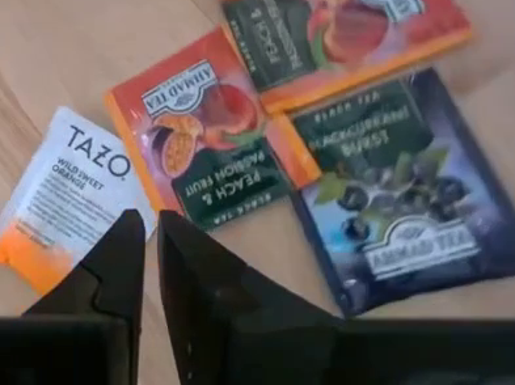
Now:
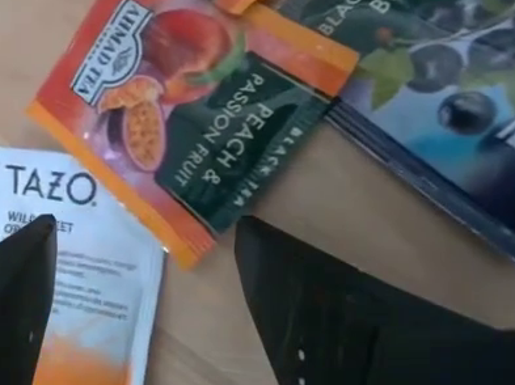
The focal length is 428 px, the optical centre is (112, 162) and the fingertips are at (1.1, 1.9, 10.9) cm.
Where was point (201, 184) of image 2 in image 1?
[199, 200]
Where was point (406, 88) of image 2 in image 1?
[335, 201]
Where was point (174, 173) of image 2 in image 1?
[186, 186]
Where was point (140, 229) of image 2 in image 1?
[148, 209]
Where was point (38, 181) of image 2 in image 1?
[90, 146]
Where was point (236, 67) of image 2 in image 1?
[252, 142]
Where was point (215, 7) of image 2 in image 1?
[258, 98]
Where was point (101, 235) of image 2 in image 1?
[119, 200]
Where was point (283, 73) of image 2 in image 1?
[277, 160]
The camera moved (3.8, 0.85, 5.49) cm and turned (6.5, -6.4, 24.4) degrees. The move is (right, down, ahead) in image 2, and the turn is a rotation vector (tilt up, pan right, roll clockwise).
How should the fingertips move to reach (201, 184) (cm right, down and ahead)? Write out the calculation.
Same point in image 1: (199, 200)
Lens distortion: small
With the camera's turn undone = (199, 200) rotated by (-6.5, 6.4, -24.4) degrees = (269, 198)
Shift in x = 269 - 201 = 68 px
Pixels from centre = 269 - 112 = 157 px
Depth = (focal length * move right - pixels from centre * move ahead) / shift = (428 * 3.8 - 157 * 5.49) / 68 = (1626.4 - 861.93) / 68 = 764.47 / 68 = 11.2 cm
Right of the camera = (x - centre x) * depth / focal length = (201 - 112) * 11.2 / 428 = 2.3 cm
Down from the camera = (y - centre y) * depth / focal length = (184 - 162) * 11.2 / 428 = 0.6 cm
Offset = (right, down, depth) - fingertips = (2.3, 0.6, 11.2) - (1.1, 1.9, 10.9) = (1.2, -1.3, 0.3) cm
Between the fingers? maybe
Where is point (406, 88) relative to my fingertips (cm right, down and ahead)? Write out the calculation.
Same point in image 1: (335, 201)
Lens distortion: small
With the camera's turn undone = (335, 201) rotated by (-6.5, 6.4, -24.4) degrees = (406, 140)
Shift in y = 140 - 88 = 52 px
Pixels from centre = 140 - 162 = -22 px
Depth = (focal length * move down - pixels from centre * move ahead) / shift = (428 * 0.85 - (-22) * 5.49) / 52 = (363.8 - (-120.78)) / 52 = 484.58 / 52 = 9.3 cm
Right of the camera = (x - centre x) * depth / focal length = (406 - 112) * 9.3 / 428 = 6.4 cm
Down from the camera = (y - centre y) * depth / focal length = (88 - 162) * 9.3 / 428 = -1.6 cm
Offset = (right, down, depth) - fingertips = (6.4, -1.6, 9.3) - (1.1, 1.9, 10.9) = (5.3, -3.5, -1.6) cm
Between the fingers? no
